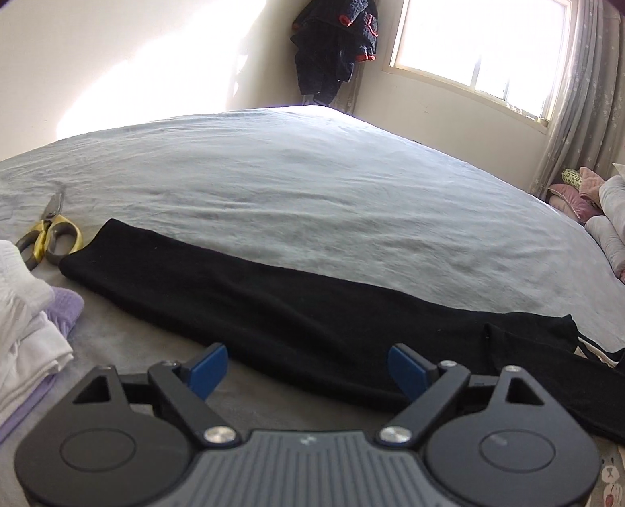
Tell me which of pixel x=155, y=336 and pixel x=238, y=68 sits nearer to the lens.
pixel x=155, y=336
Depth reading at pixel x=419, y=408? [cm] Digits only.
6.9
Where along the depth axis is pixel x=218, y=26, counting from the camera? [cm] Digits only.
131.9
how far away is pixel x=399, y=141 from the camera in this shot
[cm] Digits only.
116.9
